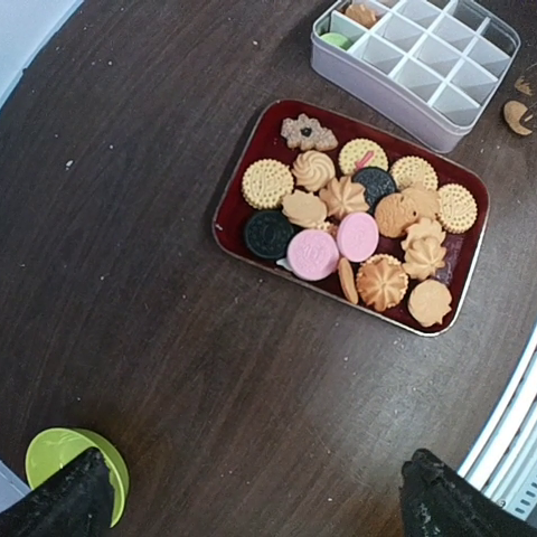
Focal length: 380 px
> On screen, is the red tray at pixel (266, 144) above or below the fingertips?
Above
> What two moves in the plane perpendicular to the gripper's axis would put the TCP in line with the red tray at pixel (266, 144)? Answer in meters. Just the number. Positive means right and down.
[0.009, -0.062]
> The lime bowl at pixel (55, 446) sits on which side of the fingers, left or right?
left
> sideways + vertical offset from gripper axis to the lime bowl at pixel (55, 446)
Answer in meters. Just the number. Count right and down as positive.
[-0.205, 0.203]
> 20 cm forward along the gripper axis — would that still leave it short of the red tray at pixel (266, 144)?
Yes
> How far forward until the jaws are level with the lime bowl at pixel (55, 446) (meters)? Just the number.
0.161
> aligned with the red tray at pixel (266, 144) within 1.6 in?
No
